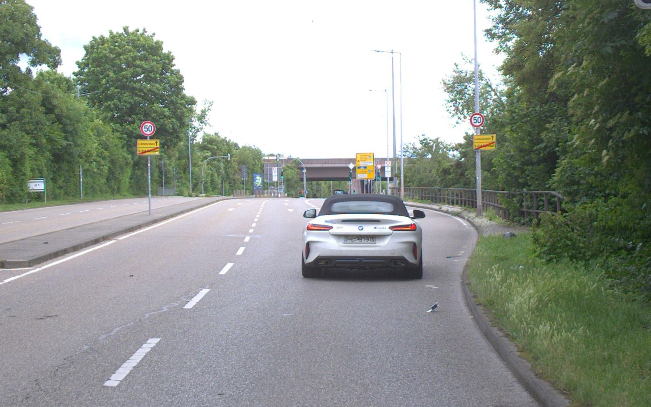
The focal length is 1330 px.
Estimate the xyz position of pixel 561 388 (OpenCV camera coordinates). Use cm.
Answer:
(158, 123, 891)

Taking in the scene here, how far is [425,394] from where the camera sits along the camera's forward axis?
363 inches

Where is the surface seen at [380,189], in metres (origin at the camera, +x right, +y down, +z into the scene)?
(0.84, -0.22, 20.33)

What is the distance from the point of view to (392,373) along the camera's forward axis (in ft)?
33.5

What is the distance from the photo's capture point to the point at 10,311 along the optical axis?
45.8ft

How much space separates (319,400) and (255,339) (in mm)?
3159

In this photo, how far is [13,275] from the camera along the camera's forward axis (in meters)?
18.3

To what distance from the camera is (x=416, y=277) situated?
19.1 metres

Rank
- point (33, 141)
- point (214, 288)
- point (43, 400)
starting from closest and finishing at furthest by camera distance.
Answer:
point (43, 400) < point (214, 288) < point (33, 141)

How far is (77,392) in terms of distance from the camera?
9.24 metres

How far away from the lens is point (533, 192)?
130ft

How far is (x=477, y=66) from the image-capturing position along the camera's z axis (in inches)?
2507

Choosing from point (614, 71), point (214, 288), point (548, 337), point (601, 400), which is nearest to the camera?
point (601, 400)

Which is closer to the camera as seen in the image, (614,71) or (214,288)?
(614,71)

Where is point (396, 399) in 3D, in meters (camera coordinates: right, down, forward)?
(0.48, 1.33, 9.06)

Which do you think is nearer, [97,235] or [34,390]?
[34,390]

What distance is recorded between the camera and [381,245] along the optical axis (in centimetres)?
1918

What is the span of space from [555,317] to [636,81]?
443 cm

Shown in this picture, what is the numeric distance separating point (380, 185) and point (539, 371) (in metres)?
11.1

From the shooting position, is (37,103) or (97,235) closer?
(97,235)

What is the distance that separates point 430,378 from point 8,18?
7184 cm

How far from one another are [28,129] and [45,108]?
5.40 m

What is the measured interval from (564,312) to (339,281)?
652 centimetres
